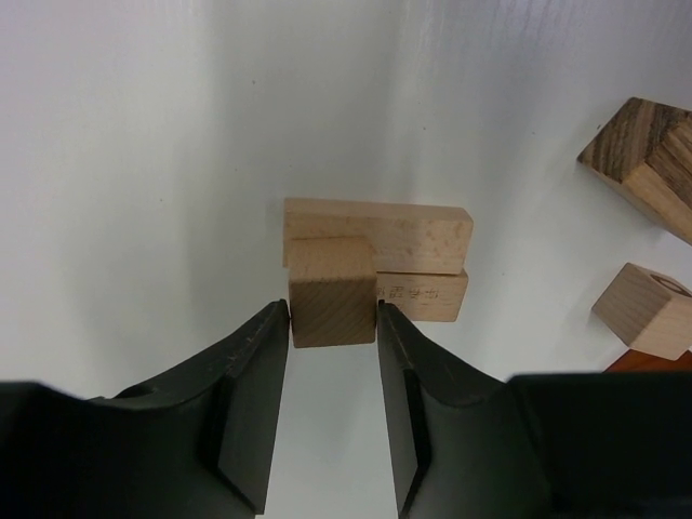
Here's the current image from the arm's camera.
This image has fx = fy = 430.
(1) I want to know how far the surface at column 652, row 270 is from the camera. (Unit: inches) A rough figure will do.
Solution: Roughly 8 inches from the viewpoint.
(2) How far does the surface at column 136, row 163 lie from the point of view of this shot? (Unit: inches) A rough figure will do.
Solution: It's roughly 6 inches from the lens.
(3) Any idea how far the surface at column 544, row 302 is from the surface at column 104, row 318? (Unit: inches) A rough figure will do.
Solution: About 8 inches apart.
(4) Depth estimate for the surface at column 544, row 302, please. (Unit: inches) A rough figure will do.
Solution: Estimated at 8 inches.
